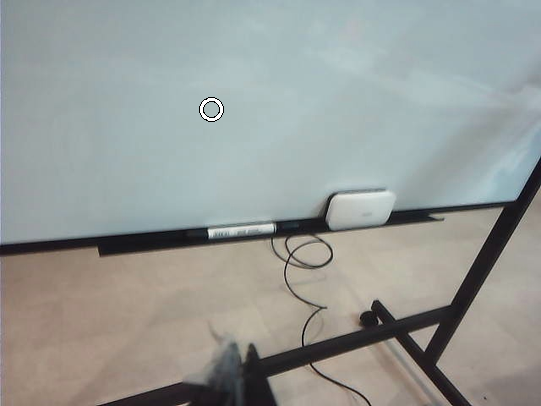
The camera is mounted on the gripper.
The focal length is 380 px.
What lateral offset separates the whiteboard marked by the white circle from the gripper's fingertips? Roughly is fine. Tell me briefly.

From here, 7 cm to the left.

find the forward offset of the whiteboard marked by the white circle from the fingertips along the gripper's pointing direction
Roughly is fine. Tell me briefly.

40 cm from the fingertips.

